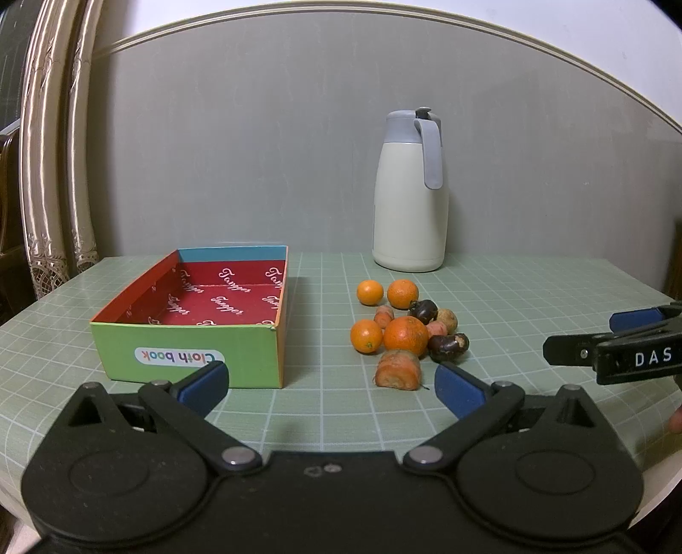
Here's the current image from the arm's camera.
Am I right that the largest at 405,336 is closer to the camera than the open box at 192,337, or not? (yes/no)

no

What depth does the camera see the carrot chunk at 399,370 at in centimeters? Roughly is fine. Tell me briefly.

23 centimetres or so.

How far off is the cream thermos jug at 410,194 from whoever took this picture in centimeters? Roughly is fine. Tell me briefly.

Maybe 46 centimetres.

